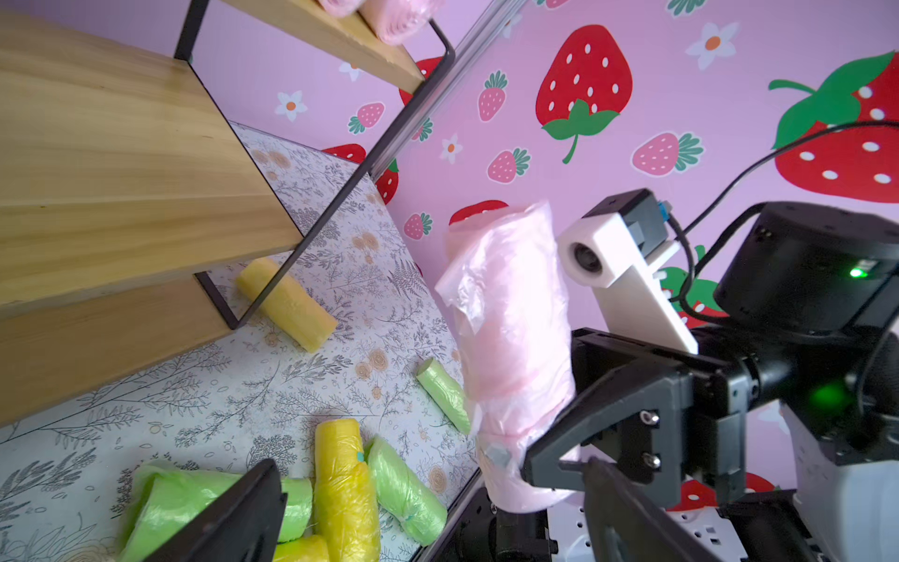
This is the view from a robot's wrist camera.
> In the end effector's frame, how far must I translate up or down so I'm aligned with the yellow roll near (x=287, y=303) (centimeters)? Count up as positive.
-10.8
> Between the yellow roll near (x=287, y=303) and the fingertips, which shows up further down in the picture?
the fingertips
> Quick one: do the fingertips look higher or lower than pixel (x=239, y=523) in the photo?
higher
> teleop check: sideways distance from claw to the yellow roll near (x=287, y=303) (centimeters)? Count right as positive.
-19.5
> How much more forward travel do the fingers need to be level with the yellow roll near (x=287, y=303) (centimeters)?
29.4
